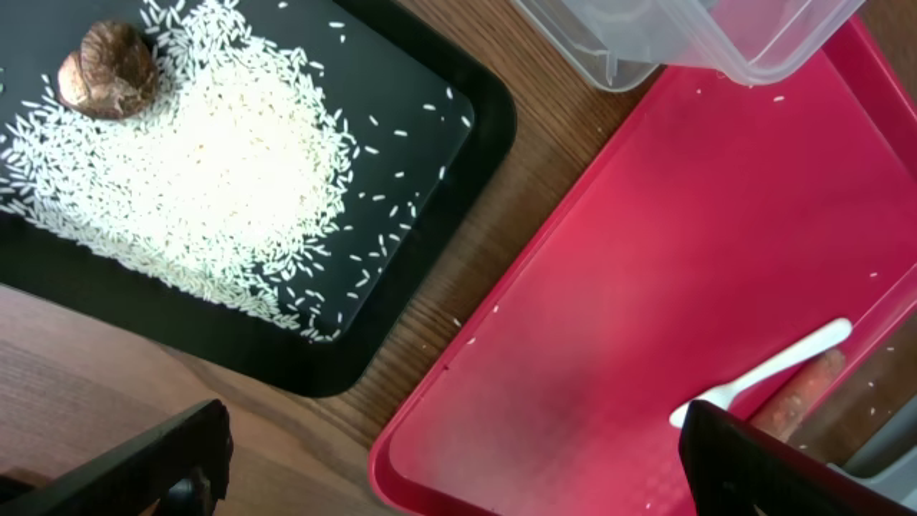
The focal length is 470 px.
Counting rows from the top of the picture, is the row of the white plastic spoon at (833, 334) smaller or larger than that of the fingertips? The row number is smaller for the white plastic spoon at (833, 334).
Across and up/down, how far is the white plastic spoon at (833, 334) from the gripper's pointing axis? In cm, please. Shift 29.1 cm to the right and 13.8 cm down.
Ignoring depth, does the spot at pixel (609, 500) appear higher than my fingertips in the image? No.
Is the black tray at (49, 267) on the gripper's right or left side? That's left.
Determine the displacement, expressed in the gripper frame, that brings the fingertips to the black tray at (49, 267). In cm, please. Measured from the fingertips in the tool frame, the black tray at (49, 267) lies 19.4 cm to the left, 2.7 cm down and 12.3 cm forward.
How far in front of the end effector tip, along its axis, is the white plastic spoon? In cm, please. 22.6 cm or so.
